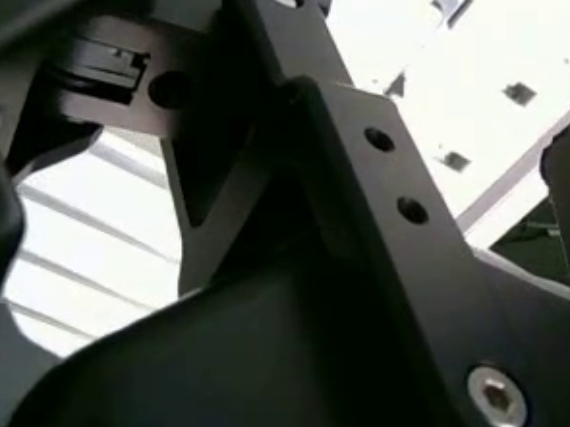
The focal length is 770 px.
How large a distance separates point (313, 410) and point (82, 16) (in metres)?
0.057

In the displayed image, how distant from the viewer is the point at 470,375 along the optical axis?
0.225 ft

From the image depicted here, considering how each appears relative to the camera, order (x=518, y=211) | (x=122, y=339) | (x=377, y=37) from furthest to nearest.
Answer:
(x=518, y=211) > (x=377, y=37) > (x=122, y=339)

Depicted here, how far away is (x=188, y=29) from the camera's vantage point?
0.109 m

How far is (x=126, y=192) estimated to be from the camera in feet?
1.074

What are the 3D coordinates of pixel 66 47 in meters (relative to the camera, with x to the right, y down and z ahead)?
(-0.028, -0.022, 0.105)

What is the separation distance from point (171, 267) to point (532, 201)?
162 mm

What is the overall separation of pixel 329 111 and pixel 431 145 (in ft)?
0.701

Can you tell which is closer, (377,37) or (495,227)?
(377,37)

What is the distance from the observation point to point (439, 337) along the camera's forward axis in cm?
7.0

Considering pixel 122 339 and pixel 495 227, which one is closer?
pixel 122 339

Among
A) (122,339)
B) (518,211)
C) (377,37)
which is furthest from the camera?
(518,211)

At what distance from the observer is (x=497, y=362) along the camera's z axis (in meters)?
0.071

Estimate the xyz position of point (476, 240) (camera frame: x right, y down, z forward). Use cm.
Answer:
(8.3, 1.2, 32.4)

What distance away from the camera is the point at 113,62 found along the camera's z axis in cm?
10.9

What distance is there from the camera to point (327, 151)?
87 mm

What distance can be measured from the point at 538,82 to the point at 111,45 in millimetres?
202

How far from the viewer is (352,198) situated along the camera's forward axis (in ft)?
0.268

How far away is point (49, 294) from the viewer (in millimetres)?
381

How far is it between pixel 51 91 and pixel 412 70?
184mm

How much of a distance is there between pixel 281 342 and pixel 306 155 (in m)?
0.025

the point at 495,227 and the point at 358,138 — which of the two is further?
the point at 495,227

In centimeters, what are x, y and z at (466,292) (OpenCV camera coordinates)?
(1.9, 0.8, 7.7)
